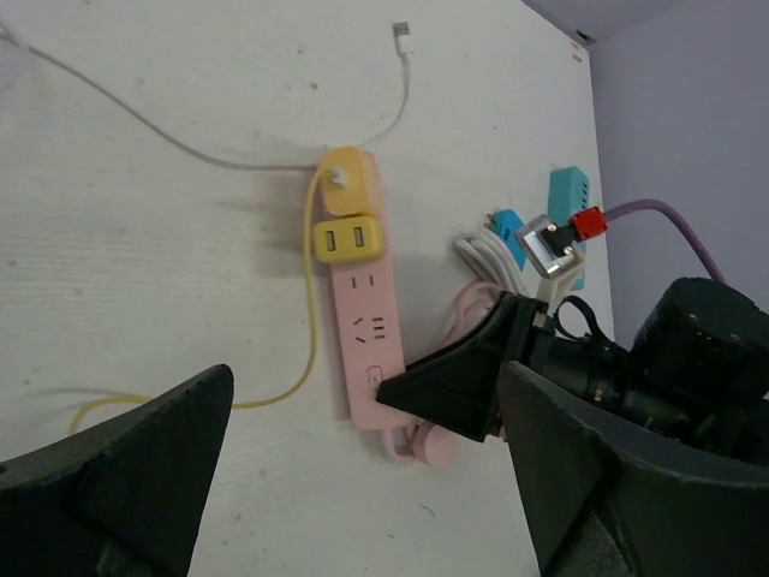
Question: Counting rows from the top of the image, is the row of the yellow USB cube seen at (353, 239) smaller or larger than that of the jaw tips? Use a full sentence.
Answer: The row number is smaller for the yellow USB cube seen at (353, 239).

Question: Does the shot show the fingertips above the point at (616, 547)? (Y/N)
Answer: Y.

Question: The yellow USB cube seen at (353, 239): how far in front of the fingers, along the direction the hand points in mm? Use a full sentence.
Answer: The remaining forward travel before the fingers are even with the yellow USB cube seen at (353, 239) is 139 mm.

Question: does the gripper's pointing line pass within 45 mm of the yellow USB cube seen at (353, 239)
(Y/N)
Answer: N.

